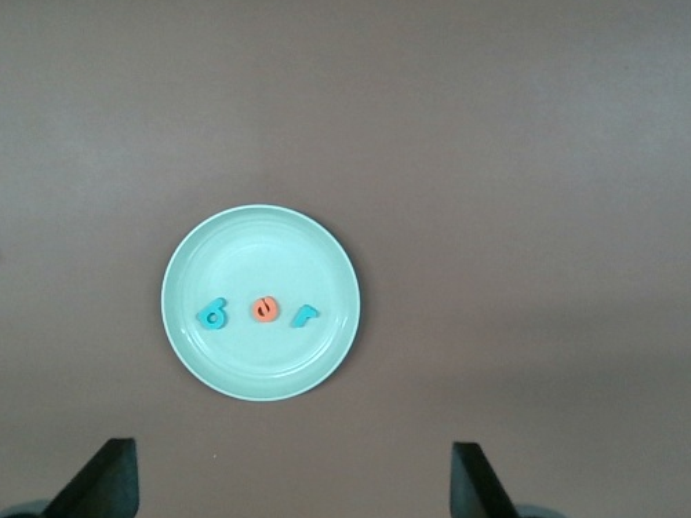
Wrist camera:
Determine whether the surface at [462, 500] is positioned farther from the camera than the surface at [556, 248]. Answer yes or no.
no
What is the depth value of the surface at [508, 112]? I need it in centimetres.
approx. 54 cm
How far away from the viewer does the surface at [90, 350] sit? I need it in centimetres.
approx. 56 cm
